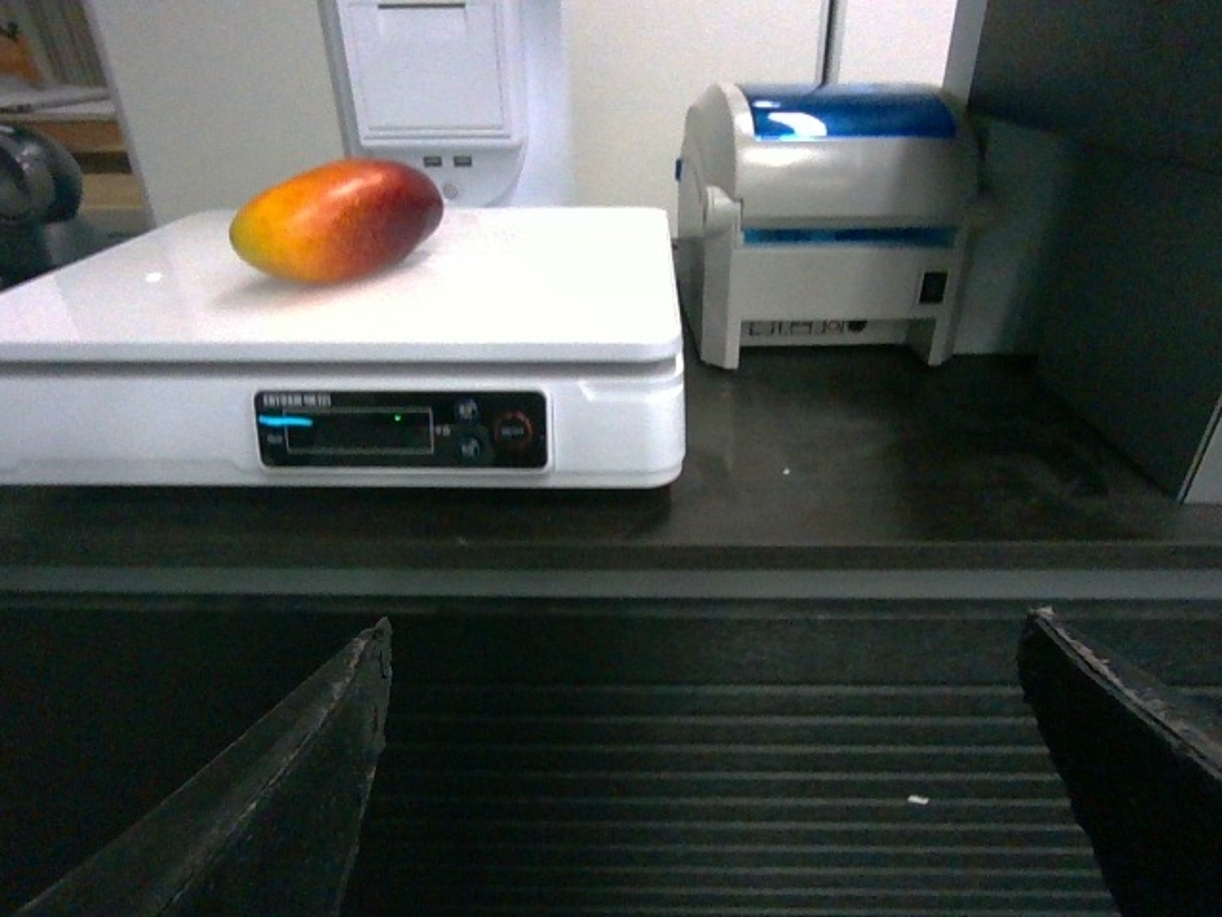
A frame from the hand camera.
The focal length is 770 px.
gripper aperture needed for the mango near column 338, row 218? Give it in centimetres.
It measures about 6.0 centimetres.
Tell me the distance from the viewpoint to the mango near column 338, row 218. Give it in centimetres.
37.9 centimetres from the camera.
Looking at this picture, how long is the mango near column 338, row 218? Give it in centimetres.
11.2 centimetres or so.
